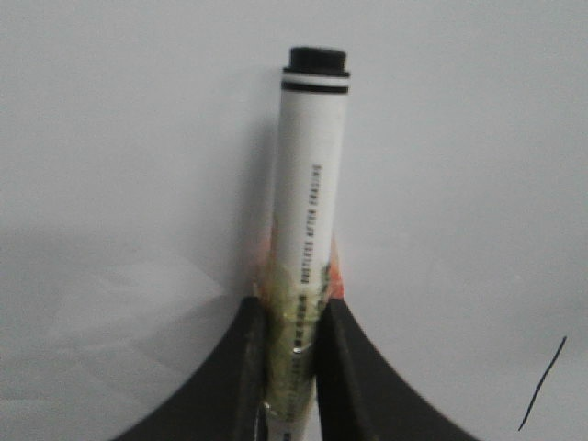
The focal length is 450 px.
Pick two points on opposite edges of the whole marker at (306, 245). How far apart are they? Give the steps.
Physical size: about 1.4 cm
Opposite edges: (271, 242), (330, 247)
Size in pixels = sqrt((330 - 271)^2 + (247 - 242)^2) = 59 px
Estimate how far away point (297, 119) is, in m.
0.091
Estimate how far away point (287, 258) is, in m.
0.100
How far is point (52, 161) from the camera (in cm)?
10.3
